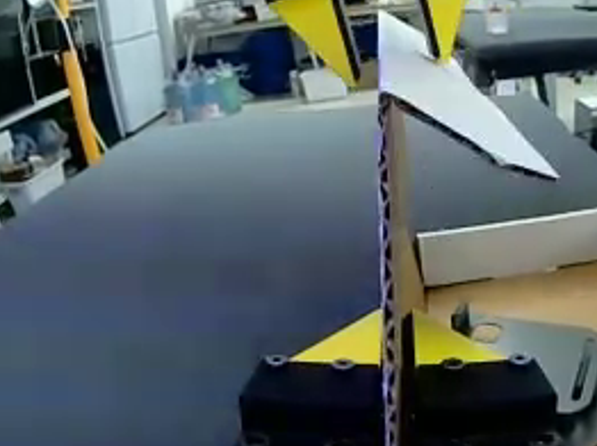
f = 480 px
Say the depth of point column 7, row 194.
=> 2688 mm.
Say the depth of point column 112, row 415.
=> 245 mm.
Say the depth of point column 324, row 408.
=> 79 mm.
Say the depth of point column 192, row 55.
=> 4575 mm.
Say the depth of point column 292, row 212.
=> 437 mm.
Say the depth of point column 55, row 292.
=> 376 mm.
